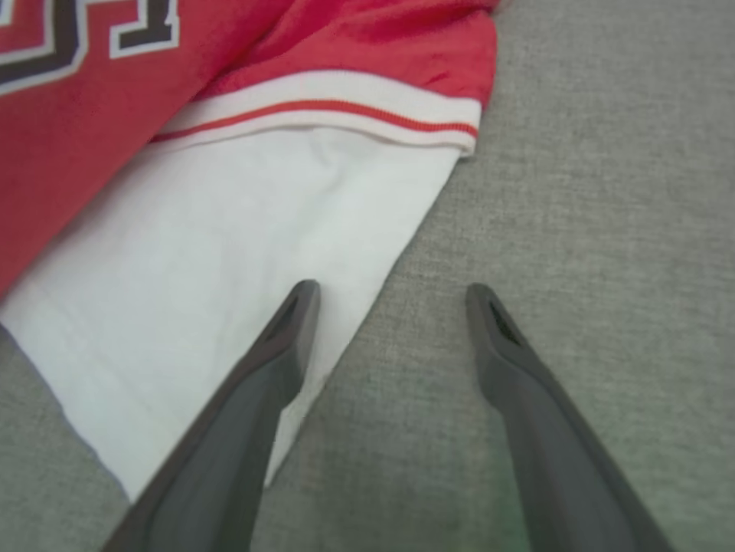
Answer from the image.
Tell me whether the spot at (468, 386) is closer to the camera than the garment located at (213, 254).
yep

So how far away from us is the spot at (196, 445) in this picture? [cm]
6.3 cm

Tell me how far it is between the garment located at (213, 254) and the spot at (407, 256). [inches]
2.3 in

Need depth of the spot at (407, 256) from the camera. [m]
0.104 m

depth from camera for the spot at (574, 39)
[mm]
123 mm

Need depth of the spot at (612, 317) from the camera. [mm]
88 mm

